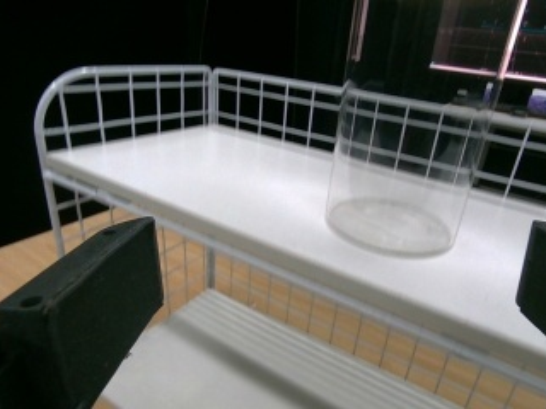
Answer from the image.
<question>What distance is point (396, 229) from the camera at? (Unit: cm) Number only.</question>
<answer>14.9</answer>
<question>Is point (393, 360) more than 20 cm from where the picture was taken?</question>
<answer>yes</answer>
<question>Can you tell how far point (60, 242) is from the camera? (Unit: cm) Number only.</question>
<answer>27.0</answer>
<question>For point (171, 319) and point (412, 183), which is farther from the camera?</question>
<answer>point (171, 319)</answer>
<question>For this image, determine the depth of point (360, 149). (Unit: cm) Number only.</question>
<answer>15.0</answer>
